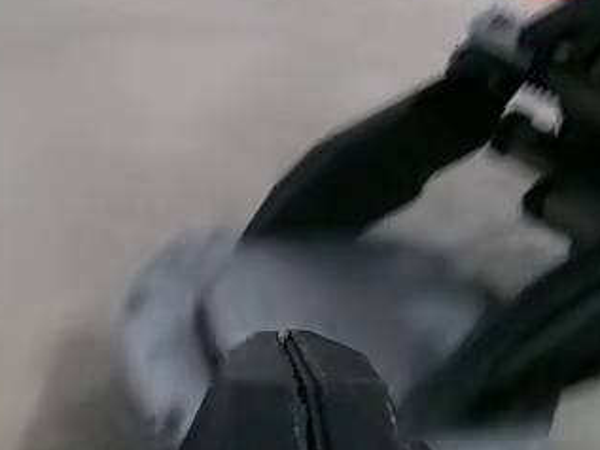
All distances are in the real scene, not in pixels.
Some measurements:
Going straight from the spot at pixel x=158, y=337 to the spot at pixel x=352, y=148 covers 65 millimetres.
The distance from the camera to the spot at pixel x=352, y=148 is 180 millimetres.
Between the spot at pixel x=146, y=329 and the spot at pixel x=460, y=275, the lens is nearest to the spot at pixel x=146, y=329.
The spot at pixel x=50, y=418 and the spot at pixel x=428, y=409 are 92 millimetres apart.
